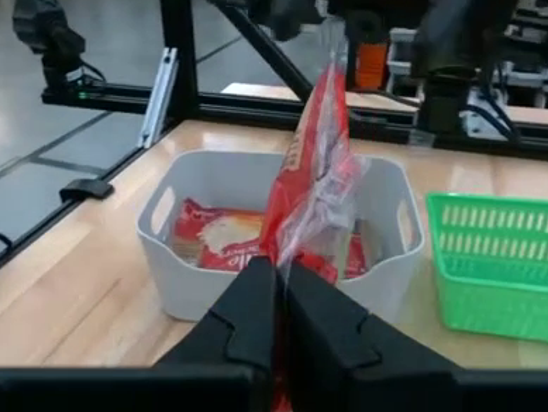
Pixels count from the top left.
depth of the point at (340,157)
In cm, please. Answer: 12.0 cm.
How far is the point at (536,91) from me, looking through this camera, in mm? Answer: 2096 mm.
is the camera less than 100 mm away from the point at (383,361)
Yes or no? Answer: Yes.
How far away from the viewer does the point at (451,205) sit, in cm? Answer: 39.5 cm.
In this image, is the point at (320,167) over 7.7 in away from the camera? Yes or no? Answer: No.
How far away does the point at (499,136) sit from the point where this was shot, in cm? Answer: 58.2 cm.
